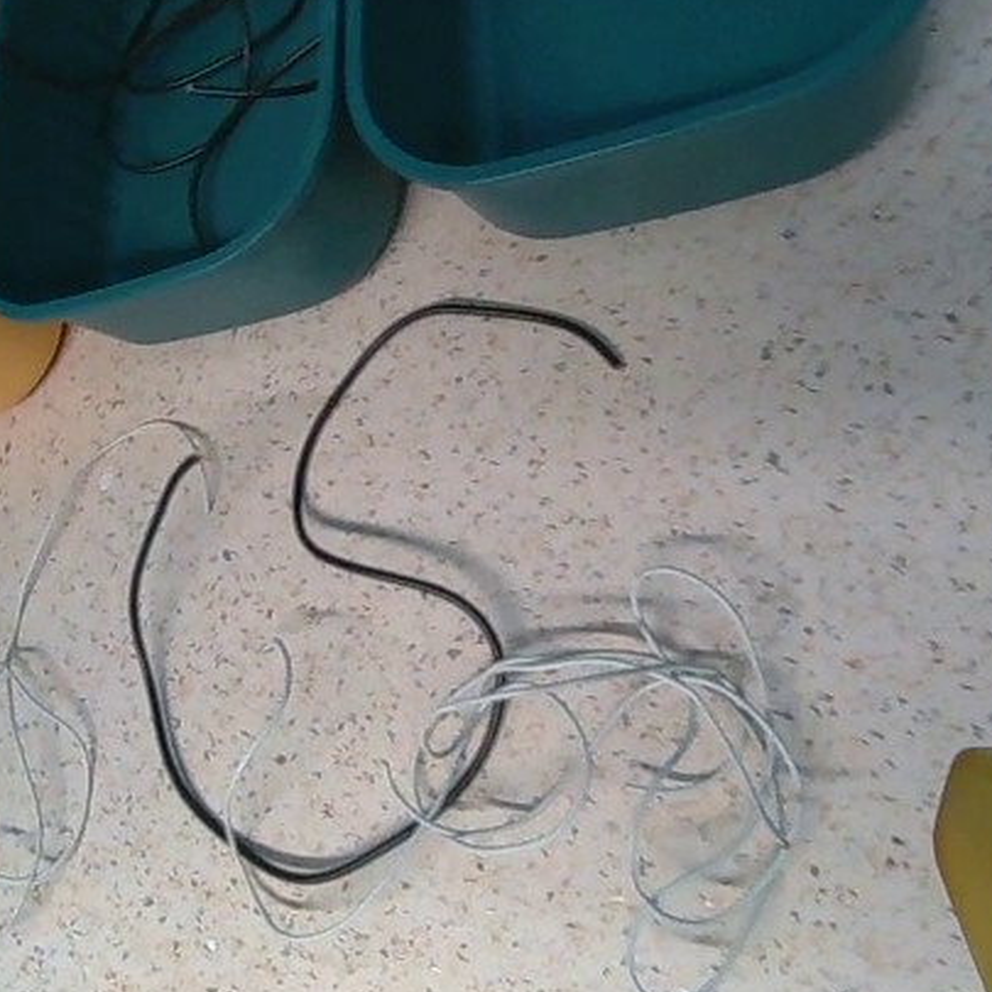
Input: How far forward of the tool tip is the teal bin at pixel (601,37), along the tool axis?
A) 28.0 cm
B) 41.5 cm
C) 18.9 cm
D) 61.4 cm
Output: A
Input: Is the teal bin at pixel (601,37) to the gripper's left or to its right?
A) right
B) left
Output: A
